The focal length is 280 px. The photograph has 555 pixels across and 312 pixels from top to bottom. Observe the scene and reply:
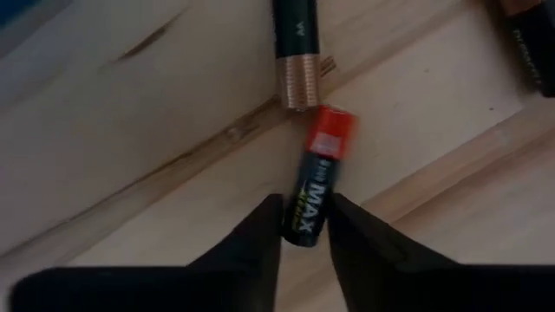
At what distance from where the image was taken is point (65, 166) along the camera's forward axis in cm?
8.9

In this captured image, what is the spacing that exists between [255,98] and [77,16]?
0.054 m

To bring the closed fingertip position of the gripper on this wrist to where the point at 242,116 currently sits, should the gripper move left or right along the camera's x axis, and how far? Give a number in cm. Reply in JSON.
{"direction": "left", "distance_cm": 2.1}

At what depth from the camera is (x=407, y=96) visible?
84 millimetres

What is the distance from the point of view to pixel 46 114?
0.084 metres

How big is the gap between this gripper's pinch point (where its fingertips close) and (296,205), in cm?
2.0

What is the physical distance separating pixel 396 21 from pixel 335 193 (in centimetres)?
5.5

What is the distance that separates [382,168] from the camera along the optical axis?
9.0 centimetres

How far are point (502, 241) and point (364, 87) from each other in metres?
0.075

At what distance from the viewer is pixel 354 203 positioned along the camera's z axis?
0.093 metres

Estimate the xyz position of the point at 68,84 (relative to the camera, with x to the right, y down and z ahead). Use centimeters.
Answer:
(-6.2, -2.2, 8.2)

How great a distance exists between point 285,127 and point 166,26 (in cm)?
4.4

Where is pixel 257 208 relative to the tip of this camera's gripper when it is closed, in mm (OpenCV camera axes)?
(-17, -3, -19)

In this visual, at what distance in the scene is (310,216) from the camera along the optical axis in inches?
3.52

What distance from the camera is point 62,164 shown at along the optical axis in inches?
3.49

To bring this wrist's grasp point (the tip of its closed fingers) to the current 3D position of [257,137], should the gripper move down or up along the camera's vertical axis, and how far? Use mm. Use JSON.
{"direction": "up", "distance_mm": 26}

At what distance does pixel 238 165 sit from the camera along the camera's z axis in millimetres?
89

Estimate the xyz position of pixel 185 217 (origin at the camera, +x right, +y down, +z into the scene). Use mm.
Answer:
(-32, 20, 94)

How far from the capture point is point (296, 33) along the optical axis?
0.245ft

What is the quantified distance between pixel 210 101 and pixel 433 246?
0.090 metres

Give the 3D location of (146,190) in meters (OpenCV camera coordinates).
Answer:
(-0.043, 0.010, 0.091)

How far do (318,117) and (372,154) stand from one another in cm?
2.1
